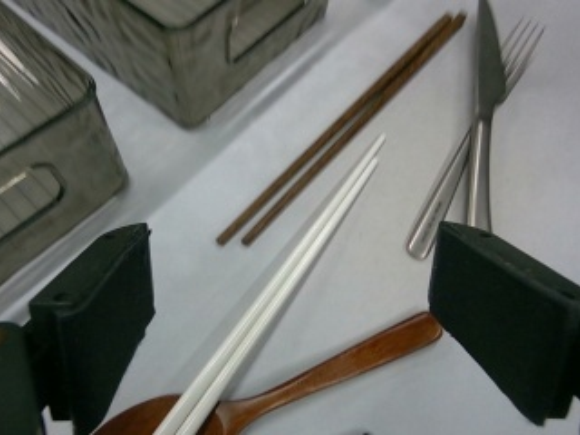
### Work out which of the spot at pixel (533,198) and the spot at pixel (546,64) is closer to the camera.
The spot at pixel (533,198).

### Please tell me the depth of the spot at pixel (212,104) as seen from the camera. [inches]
9.4 inches.

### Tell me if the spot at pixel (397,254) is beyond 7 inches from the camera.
Yes.

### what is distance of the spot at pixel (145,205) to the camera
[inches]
8.5 inches.

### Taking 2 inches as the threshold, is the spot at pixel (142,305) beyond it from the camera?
Yes.

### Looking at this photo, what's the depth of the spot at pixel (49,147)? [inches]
6.0 inches.

